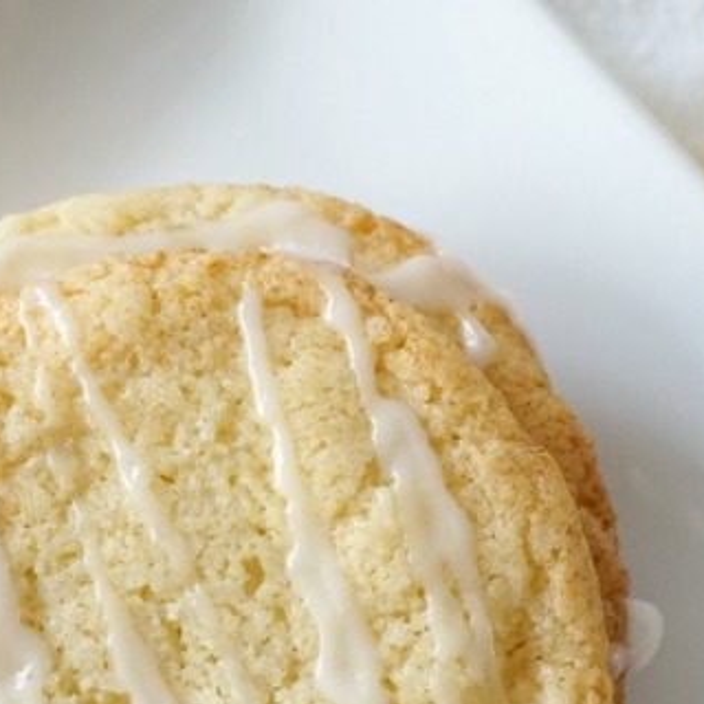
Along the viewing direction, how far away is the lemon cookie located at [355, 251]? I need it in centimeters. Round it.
24 cm
